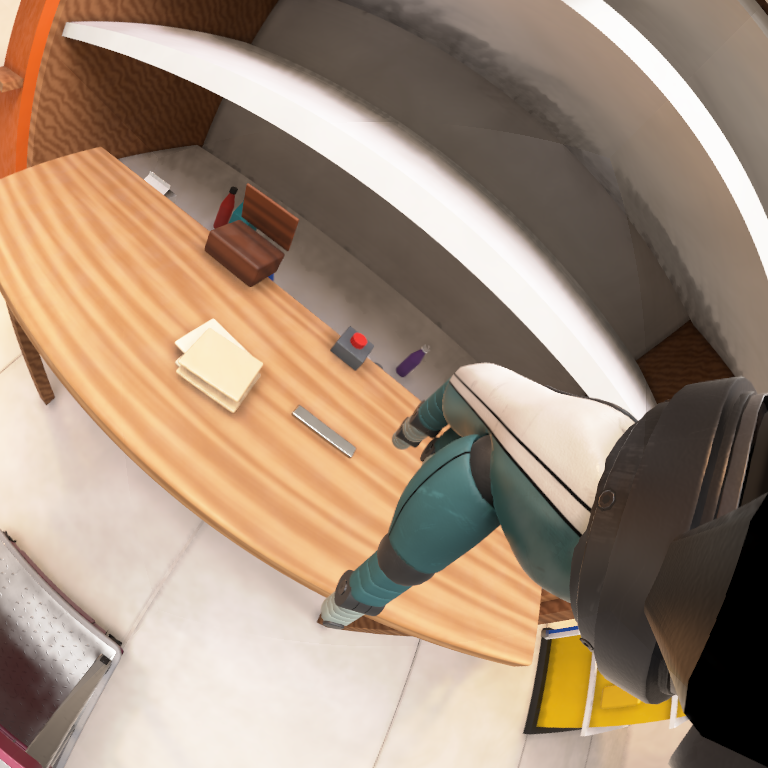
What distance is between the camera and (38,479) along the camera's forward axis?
2.080 ft

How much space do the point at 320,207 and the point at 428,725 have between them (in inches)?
95.09

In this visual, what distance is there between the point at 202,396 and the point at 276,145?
151.4 cm

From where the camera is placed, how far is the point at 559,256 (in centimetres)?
124.5

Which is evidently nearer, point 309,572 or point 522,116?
point 309,572

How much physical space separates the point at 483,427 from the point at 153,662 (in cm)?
120.1

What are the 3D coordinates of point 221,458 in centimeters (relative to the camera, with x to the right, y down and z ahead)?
(-20.1, 9.2, 37.3)

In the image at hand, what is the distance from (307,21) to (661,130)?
5.175 feet

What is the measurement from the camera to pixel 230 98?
15.06 inches

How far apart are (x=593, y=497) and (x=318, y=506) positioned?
0.412m

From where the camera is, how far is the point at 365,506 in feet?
1.502

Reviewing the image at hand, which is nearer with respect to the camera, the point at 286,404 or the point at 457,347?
the point at 286,404

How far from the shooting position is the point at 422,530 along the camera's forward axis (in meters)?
0.089

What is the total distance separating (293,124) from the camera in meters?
0.399

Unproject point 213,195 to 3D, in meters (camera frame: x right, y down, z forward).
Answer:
(-0.740, -0.818, 1.159)

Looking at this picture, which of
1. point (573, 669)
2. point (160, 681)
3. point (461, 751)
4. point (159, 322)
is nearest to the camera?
point (159, 322)

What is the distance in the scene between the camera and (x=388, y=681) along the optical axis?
941 mm

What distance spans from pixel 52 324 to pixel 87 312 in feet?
0.192

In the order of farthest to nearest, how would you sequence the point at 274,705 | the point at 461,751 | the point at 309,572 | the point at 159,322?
the point at 461,751, the point at 274,705, the point at 159,322, the point at 309,572

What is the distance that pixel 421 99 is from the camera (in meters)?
1.016

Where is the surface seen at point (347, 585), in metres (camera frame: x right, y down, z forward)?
(-0.015, 0.080, 0.116)

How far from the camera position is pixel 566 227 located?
3.805 ft

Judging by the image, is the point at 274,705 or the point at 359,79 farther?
the point at 359,79
